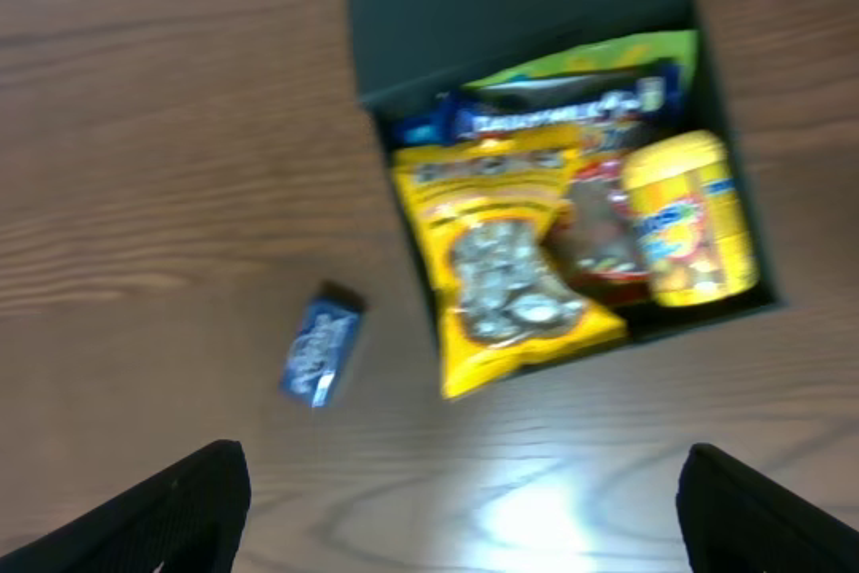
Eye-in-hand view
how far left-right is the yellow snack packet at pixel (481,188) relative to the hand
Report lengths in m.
Estimate: 0.013 m to the right.
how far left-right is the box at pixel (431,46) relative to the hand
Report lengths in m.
Estimate: 0.016 m to the left.
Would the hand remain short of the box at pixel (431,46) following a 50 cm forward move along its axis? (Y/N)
N
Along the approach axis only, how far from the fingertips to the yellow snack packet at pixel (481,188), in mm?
Looks like 219 mm.
